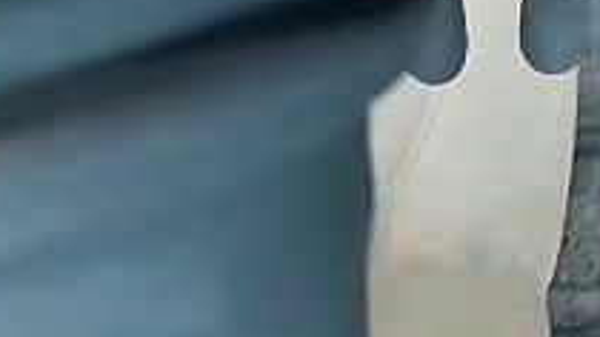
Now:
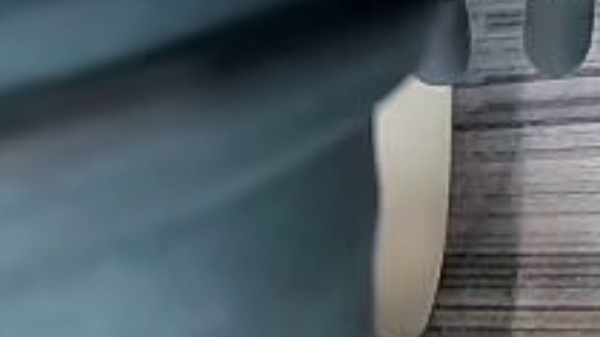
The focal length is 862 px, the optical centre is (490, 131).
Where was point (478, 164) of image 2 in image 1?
out of view
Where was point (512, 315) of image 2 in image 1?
out of view
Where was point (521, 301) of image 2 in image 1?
out of view
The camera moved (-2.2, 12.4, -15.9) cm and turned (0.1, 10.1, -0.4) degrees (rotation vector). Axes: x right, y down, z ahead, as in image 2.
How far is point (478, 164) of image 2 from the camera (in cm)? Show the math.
Same point in image 1: out of view, so can't triangulate
Estimated depth: about 62.5 cm
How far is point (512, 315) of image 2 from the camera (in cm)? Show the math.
Same point in image 1: out of view, so can't triangulate
Estimated depth: about 58.8 cm
